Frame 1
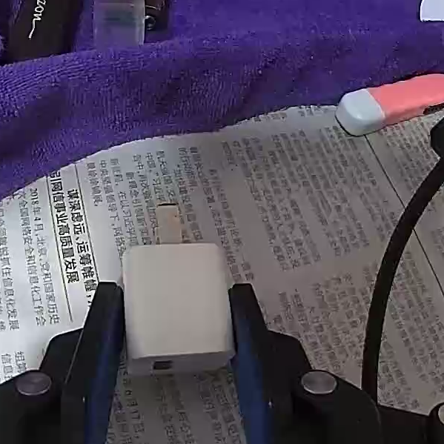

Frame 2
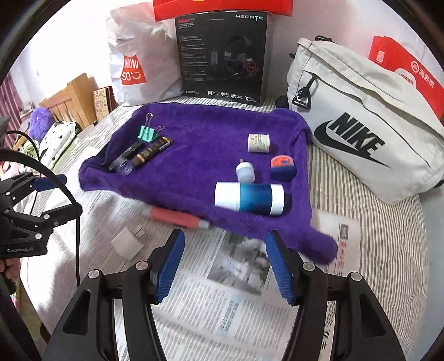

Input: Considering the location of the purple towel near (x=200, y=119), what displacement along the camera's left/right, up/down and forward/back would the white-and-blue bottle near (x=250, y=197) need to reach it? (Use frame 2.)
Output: 0.076 metres to the left, 0.145 metres up, 0.136 metres forward.
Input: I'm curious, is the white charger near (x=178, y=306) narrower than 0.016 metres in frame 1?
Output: No.
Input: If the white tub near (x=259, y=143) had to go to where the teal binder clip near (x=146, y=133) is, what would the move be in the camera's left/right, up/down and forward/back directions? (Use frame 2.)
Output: 0.202 metres to the left, 0.037 metres up, 0.041 metres forward.
